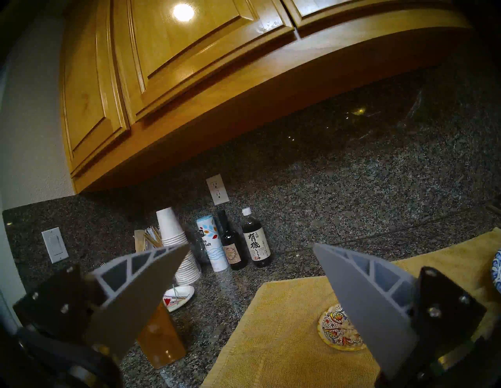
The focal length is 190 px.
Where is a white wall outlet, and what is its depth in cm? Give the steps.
Position in the image: (214, 182)
Edge pixels: (212, 176), (222, 203)
Size in the image = √((222 − 212)² + (203 − 176)²) = 29 px
Real size ≈ 11.0 cm
Depth = focal length × real size / size in the image = 190 × 11.0 / 29 = 72.1 cm
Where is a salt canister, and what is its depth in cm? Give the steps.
Position in the image: (206, 224)
Edge pixels: (203, 217), (222, 270)
Size in the image = √((222 − 203)² + (270 − 217)²) = 56 px
Real size ≈ 21.2 cm
Depth = focal length × real size / size in the image = 190 × 21.2 / 56 = 71.9 cm
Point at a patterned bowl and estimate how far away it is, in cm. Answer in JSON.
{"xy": [338, 333], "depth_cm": 27.0}
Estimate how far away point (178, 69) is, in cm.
37.3
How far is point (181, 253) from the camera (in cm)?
10.0
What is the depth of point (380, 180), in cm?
53.9
